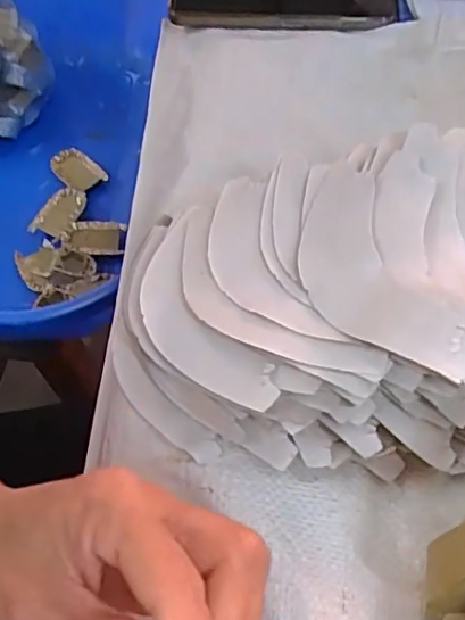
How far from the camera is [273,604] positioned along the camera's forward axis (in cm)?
24.8

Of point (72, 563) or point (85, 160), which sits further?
point (85, 160)

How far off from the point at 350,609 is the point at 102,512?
122 millimetres

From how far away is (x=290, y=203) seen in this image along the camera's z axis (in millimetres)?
314

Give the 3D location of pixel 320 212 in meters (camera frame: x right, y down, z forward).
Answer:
(0.042, -0.046, 0.305)

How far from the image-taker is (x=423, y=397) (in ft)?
0.883

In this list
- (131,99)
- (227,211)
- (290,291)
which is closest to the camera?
(290,291)

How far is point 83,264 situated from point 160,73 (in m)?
0.240

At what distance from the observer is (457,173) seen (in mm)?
308

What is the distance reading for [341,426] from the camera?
268mm

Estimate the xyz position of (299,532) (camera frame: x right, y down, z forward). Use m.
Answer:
(0.029, 0.096, 0.269)

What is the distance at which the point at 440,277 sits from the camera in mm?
271

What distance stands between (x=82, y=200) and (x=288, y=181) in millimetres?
421

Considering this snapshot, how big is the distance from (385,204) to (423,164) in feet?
0.097

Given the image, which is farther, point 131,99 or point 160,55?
point 131,99

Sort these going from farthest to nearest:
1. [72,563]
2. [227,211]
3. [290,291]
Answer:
[227,211] > [290,291] > [72,563]

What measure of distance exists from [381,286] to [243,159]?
141 millimetres

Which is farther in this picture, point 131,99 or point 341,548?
point 131,99

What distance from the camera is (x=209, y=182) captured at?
0.361m

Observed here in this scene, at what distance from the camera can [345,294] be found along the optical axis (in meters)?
0.271

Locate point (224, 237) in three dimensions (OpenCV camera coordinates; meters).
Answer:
(-0.004, -0.035, 0.314)

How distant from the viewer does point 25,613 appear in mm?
194

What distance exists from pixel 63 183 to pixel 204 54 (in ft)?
1.019
